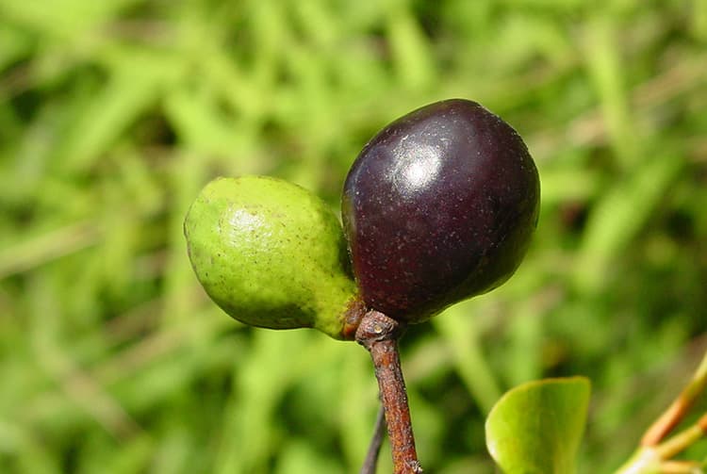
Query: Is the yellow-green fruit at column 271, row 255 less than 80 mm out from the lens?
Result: No.
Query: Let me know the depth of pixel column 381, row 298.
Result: Around 129 mm.
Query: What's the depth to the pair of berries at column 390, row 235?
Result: Around 126 mm.
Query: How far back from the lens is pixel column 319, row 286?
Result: Around 132 mm.
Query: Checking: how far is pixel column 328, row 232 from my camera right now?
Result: Around 133 mm.
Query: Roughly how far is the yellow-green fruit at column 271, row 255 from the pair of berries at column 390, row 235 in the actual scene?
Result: Around 11 mm.
